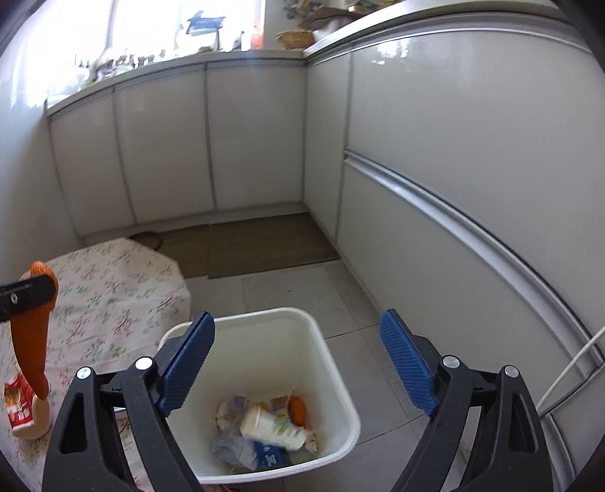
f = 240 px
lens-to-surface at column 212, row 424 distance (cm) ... 34
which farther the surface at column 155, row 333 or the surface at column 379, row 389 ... surface at column 379, row 389
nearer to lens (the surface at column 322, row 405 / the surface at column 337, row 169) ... surface at column 322, row 405
